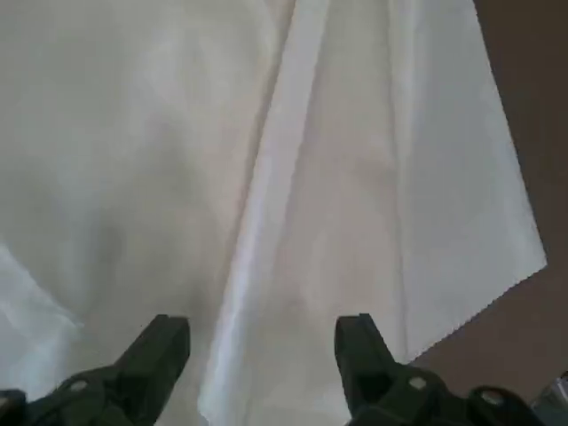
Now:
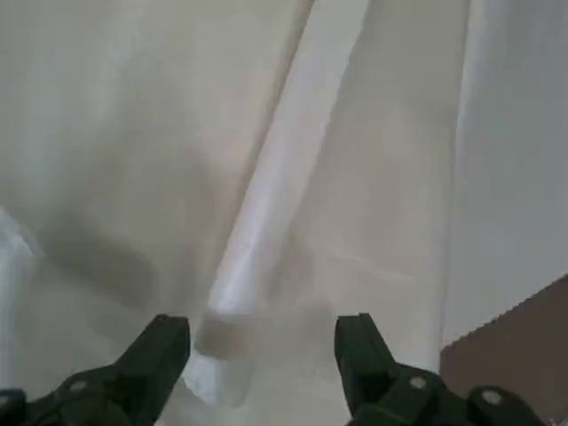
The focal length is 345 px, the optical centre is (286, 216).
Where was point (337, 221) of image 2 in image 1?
[306, 272]
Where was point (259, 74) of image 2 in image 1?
[230, 171]
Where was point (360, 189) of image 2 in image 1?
[322, 245]
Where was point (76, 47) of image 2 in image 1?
[91, 175]
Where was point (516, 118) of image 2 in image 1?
[448, 166]
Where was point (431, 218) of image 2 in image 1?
[386, 258]
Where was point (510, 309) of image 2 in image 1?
[468, 320]
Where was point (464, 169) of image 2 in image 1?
[409, 214]
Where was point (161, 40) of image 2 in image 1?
[152, 159]
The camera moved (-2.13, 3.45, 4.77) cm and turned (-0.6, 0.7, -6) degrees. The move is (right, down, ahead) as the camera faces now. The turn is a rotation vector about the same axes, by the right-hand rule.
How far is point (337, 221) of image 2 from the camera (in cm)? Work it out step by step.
Same point in image 1: (306, 272)
Lens distortion: small
With the camera's turn undone = (306, 272) rotated by (0.6, -0.7, 6) degrees = (296, 270)
Disparity in y = 270 - 221 = 49 px
Pixels from centre = 270 - 216 = 54 px
Depth = (focal length * move down - pixels from centre * move ahead) / disparity = (345 * 3.45 - 54 * 4.77) / 49 = (1190.25 - 257.58) / 49 = 932.67 / 49 = 19.0 cm
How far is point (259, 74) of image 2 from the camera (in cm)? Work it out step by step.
Same point in image 1: (230, 171)
Lens distortion: small
With the camera's turn undone = (230, 171) rotated by (0.6, -0.7, 6) degrees = (231, 161)
Disparity in y = 161 - 74 = 87 px
Pixels from centre = 161 - 216 = -55 px
Depth = (focal length * move down - pixels from centre * move ahead) / disparity = (345 * 3.45 - (-55) * 4.77) / 87 = (1190.25 - (-262.35)) / 87 = 1452.6 / 87 = 16.7 cm
